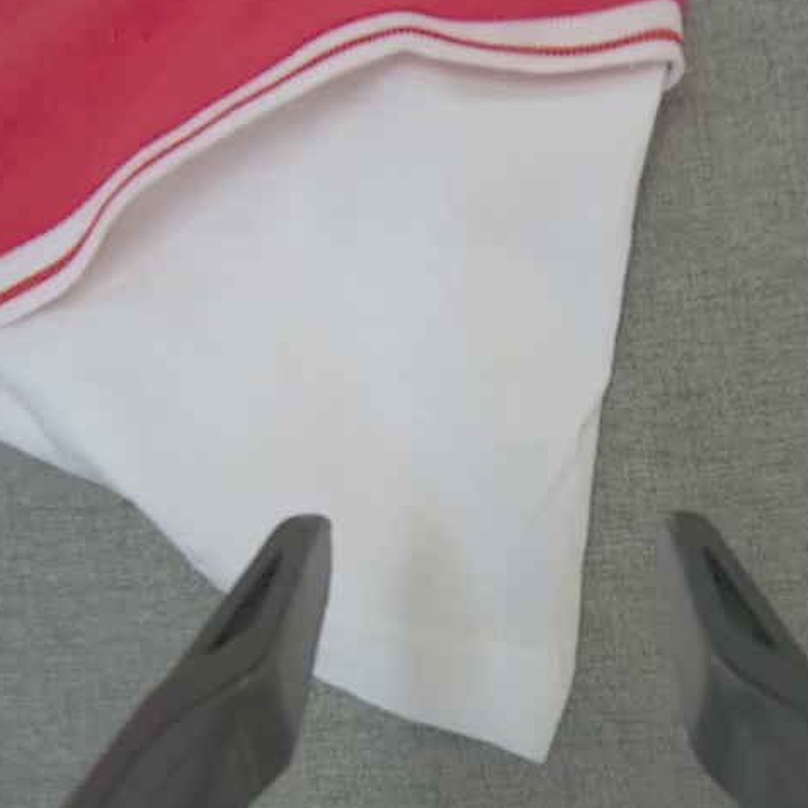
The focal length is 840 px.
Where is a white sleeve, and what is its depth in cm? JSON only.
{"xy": [320, 346], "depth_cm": 14.7}
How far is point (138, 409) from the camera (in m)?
0.146
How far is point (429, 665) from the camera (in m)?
0.141
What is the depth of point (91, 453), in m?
0.145
